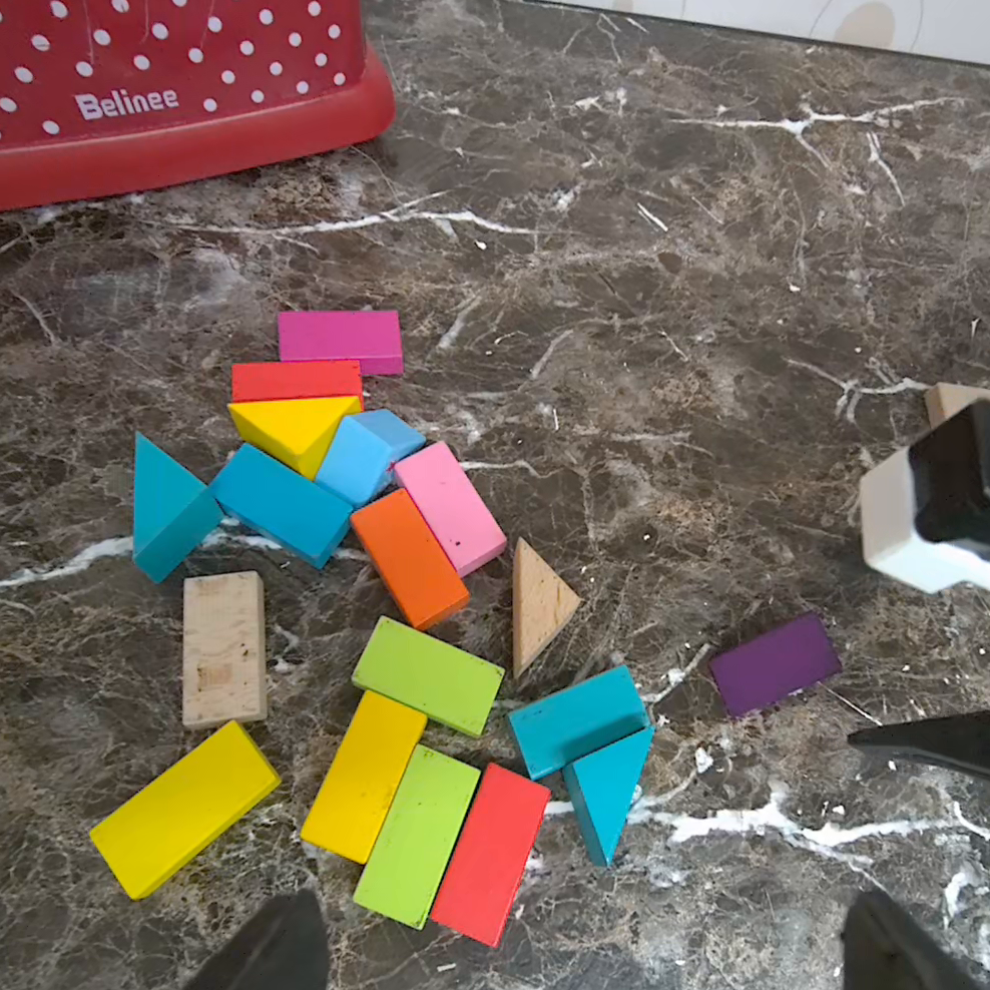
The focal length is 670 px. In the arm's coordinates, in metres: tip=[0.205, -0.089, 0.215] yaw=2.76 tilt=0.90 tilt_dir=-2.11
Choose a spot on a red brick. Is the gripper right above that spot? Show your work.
Red brick: at (490, 851)
Where the gripper would land: (481, 885)
Gap right in the picture: about 0.003 m
Gap up in the picture: about 0.012 m
Picture right, in the arm's axes = (cos(yaw), sin(yaw)) = (cos(2.76), sin(2.76)) = (-0.928, 0.372)
Picture up, in the arm's axes = (-sin(yaw), cos(yaw)) = (-0.372, -0.928)
Move = gap right * picture right + gap up * picture up = 0.003 * (-0.928, 0.372) + 0.012 * (-0.372, -0.928) = (-0.007, -0.010) m
Goal = tip + move = (0.205, -0.089) + (-0.007, -0.010) = (0.198, -0.099) m
Distance to move = sqrt((-0.007)^2 + (-0.010)^2) = 0.012 m
Lined up (within 0.02 m)? 0.012 < 0.02, so yes
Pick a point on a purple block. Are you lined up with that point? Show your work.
Purple block: at (776, 662)
Where the gripper would land: (481, 885)
Gap right in the picture: about 0.144 m
Gap up in the picture: about 0.094 m
Picture right, in the arm's axes = (cos(yaw), sin(yaw)) = (cos(2.76), sin(2.76)) = (-0.928, 0.372)
Picture up, in the arm's axes = (-sin(yaw), cos(yaw)) = (-0.372, -0.928)
Move = gap right * picture right + gap up * picture up = 0.144 * (-0.928, 0.372) + 0.094 * (-0.372, -0.928) = (-0.169, -0.034) m
Goal = tip + move = (0.205, -0.089) + (-0.169, -0.034) = (0.036, -0.123) m
Distance to move = sqrt((-0.169)^2 + (-0.034)^2) = 0.172 m
Lined up (within 0.02 m)? 0.172 >= 0.02, so no
